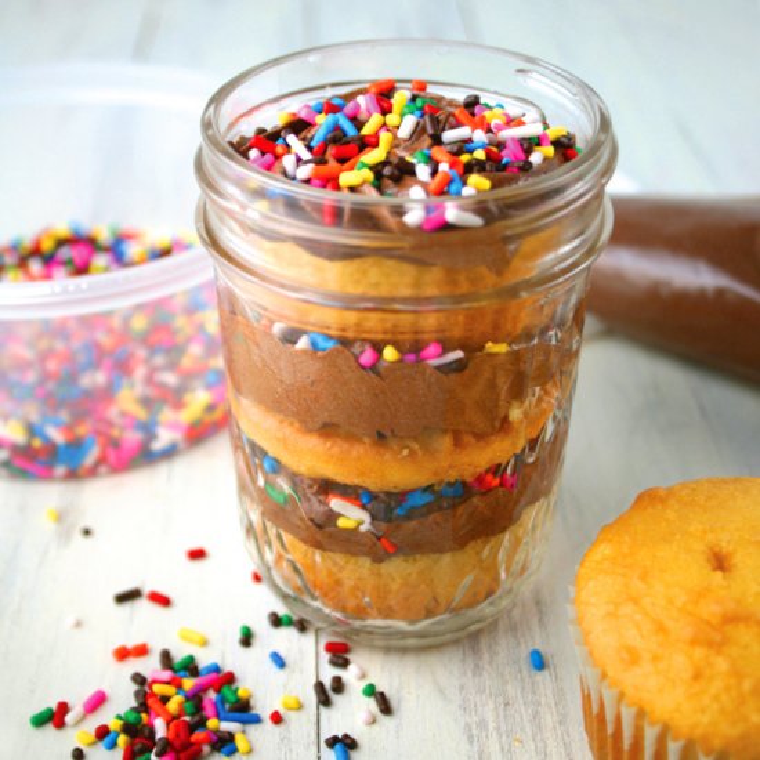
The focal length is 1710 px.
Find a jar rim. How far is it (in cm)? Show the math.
Position in the image: (491, 195)
Opposite edges: (205, 133), (611, 133)
Apparent size = 611 − 205 = 406 px
Real size ≈ 6.8 cm
Distance from the camera = focal length × real size / apparent size = 1710 × 6.8 / 406 = 28.6 cm
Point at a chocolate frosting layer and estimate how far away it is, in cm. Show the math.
Position in the image: (384, 386)
Opposite edges: (230, 377), (572, 364)
Apparent size = √((572 − 230)² + (377 − 364)²) = 342 px
Real size ≈ 5.8 cm
Distance from the camera = focal length × real size / apparent size = 1710 × 5.8 / 342 = 29.0 cm
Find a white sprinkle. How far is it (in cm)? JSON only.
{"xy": [521, 131], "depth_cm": 29.6}
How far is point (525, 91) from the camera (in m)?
0.33
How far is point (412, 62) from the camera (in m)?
0.34
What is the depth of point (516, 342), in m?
0.29
